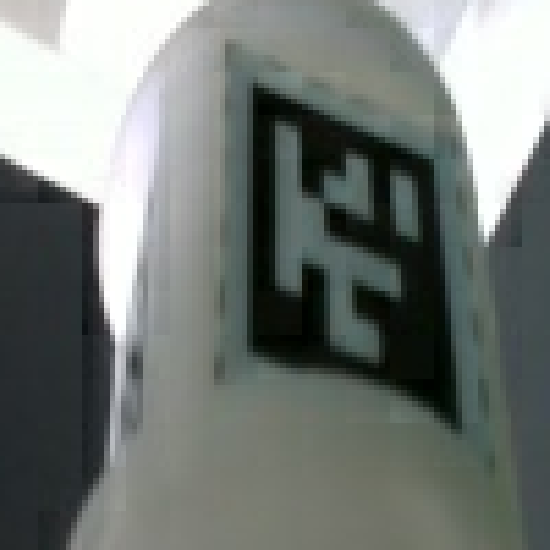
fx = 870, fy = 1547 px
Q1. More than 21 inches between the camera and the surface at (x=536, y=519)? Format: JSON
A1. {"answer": false}

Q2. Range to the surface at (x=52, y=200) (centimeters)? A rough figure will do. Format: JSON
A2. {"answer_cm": 23}

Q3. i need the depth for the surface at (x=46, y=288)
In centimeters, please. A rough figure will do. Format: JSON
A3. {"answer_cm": 24}

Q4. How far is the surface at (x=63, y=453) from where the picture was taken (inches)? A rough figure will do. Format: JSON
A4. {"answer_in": 11}

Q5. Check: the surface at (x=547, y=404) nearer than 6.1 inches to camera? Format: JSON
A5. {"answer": false}

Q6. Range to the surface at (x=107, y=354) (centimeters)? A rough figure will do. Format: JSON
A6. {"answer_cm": 25}

